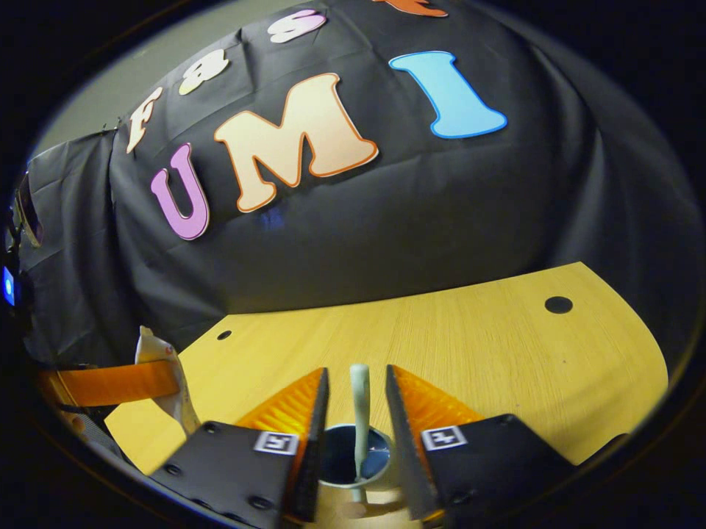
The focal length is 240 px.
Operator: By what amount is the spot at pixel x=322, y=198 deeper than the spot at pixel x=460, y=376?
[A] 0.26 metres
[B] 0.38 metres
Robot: [A] 0.26 metres
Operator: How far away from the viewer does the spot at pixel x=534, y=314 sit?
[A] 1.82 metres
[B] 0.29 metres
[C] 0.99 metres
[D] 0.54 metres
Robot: [B] 0.29 metres
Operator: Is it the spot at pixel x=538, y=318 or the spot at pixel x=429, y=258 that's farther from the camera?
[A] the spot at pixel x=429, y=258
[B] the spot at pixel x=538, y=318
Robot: [A] the spot at pixel x=429, y=258
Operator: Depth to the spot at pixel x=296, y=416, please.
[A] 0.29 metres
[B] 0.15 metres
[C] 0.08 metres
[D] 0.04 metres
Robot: [C] 0.08 metres
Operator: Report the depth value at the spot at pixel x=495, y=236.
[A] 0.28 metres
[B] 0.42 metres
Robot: [B] 0.42 metres
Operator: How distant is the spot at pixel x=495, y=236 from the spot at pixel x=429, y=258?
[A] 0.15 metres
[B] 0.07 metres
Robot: [A] 0.15 metres
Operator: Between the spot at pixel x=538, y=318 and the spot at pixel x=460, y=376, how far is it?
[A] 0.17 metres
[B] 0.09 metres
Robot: [A] 0.17 metres
